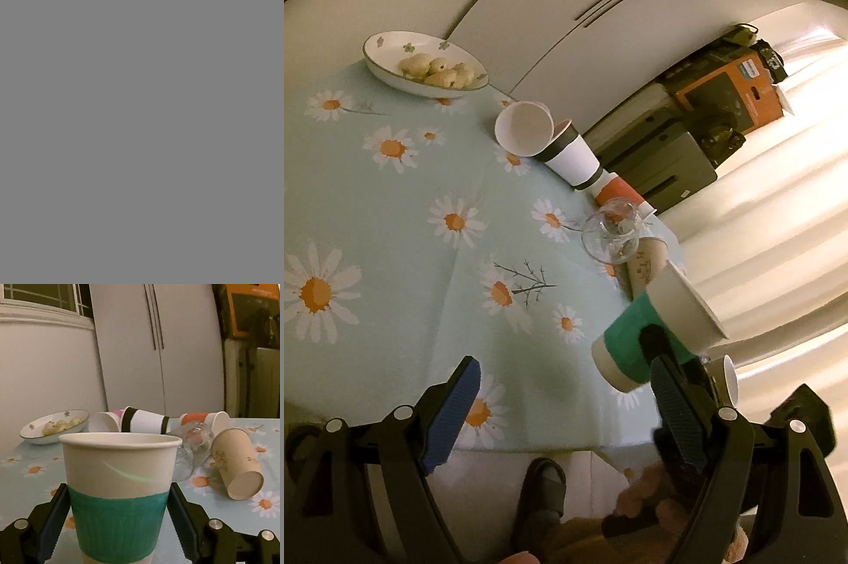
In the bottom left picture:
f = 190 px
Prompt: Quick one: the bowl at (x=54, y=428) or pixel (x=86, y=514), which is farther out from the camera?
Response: The bowl at (x=54, y=428).

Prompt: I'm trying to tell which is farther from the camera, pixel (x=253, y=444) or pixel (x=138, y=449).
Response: Pixel (x=253, y=444).

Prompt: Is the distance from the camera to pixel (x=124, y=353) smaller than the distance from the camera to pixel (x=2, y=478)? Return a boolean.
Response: False

